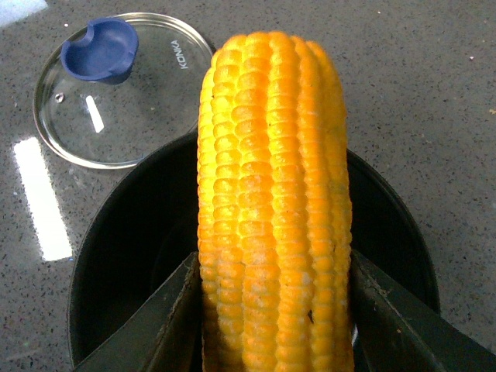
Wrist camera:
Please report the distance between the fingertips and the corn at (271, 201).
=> 2.6 cm
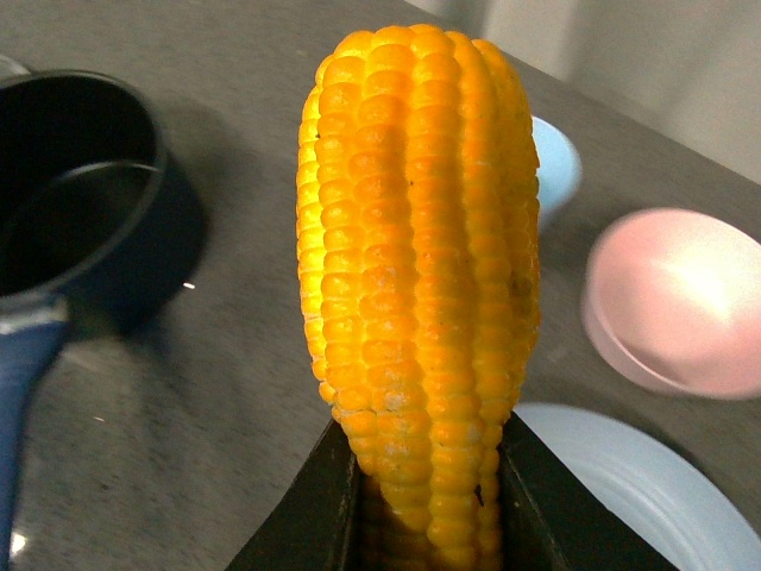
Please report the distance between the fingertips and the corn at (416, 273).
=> 3.7 cm
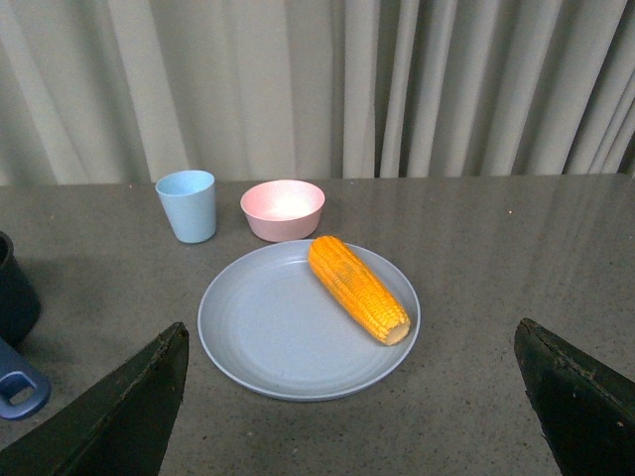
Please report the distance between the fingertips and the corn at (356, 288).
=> 30.8 cm
